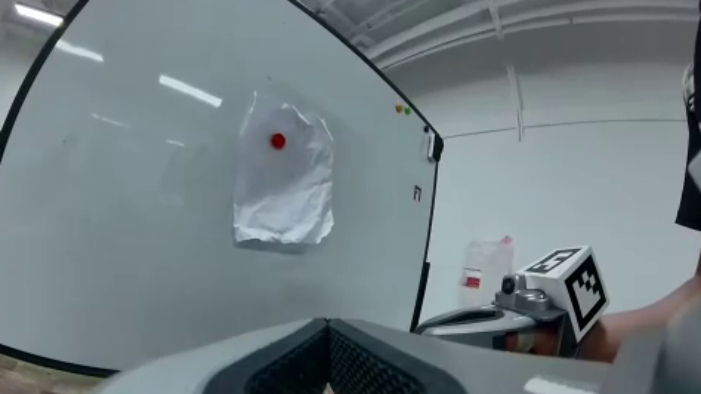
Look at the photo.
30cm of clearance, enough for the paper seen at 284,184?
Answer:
yes
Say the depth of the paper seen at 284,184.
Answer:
45.7cm
